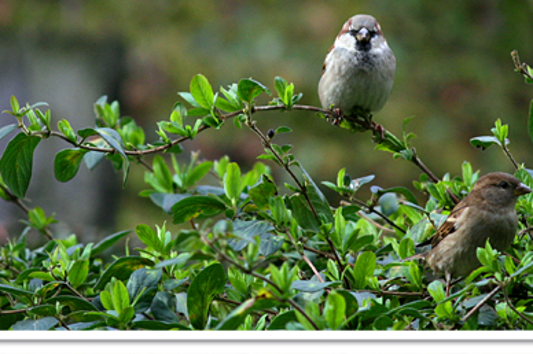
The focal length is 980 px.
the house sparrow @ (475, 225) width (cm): 6.1
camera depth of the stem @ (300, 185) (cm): 86.6
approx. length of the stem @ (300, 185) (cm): 17.7
